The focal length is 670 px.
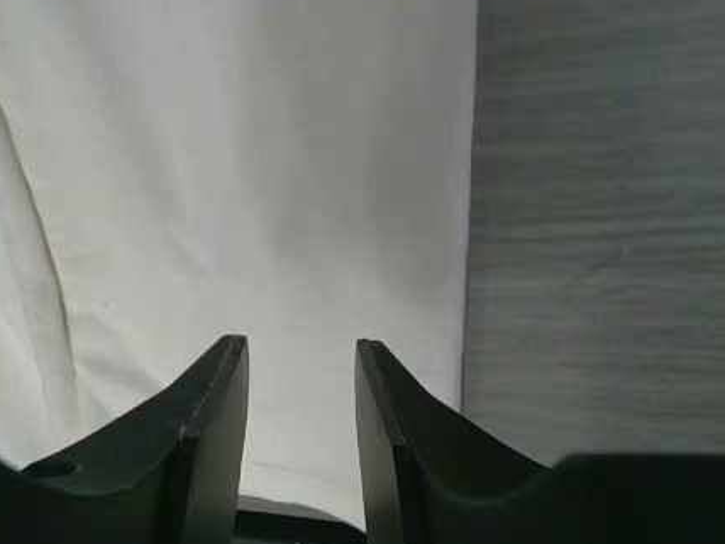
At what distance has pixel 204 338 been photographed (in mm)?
208

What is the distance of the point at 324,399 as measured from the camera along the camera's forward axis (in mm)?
215

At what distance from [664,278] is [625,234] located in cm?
1.6

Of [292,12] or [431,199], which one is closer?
[292,12]

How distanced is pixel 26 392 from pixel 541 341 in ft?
0.626

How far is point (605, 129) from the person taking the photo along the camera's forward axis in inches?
5.68

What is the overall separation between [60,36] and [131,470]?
0.124 meters

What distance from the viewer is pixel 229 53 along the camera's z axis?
0.488 ft

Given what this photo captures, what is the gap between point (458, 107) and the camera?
0.146m

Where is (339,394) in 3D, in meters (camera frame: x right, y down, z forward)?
(-0.008, 0.039, 0.212)

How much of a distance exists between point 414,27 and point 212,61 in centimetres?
4.7

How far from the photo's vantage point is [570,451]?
0.206 metres

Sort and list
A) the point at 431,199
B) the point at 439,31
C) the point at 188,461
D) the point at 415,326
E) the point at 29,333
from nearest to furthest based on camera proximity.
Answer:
the point at 188,461, the point at 439,31, the point at 431,199, the point at 415,326, the point at 29,333

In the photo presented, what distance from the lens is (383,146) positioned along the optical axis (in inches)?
6.09

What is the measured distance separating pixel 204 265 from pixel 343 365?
52 millimetres

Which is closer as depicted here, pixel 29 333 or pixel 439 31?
pixel 439 31

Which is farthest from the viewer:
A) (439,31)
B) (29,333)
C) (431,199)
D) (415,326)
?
(29,333)

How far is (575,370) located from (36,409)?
0.653ft

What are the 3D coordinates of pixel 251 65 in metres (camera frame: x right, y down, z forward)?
(-0.025, -0.047, 0.149)

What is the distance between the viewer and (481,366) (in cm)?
19.2

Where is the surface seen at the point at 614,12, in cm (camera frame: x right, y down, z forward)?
(4.8, -5.0, 13.0)

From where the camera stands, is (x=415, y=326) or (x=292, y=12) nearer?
(x=292, y=12)

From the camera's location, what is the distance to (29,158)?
17.7cm
